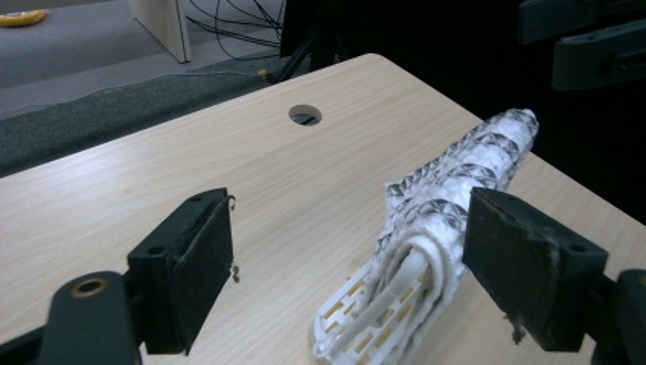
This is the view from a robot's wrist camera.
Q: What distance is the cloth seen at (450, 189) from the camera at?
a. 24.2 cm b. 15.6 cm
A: b
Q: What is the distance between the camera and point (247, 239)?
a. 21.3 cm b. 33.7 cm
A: b
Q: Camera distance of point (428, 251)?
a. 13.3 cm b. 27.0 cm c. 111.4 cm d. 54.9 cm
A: a
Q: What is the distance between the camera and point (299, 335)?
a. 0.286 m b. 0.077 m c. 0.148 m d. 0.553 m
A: a
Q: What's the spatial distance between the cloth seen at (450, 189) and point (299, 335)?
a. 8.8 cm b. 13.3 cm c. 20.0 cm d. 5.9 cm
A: c
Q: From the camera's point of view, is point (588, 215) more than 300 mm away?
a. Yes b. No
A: a
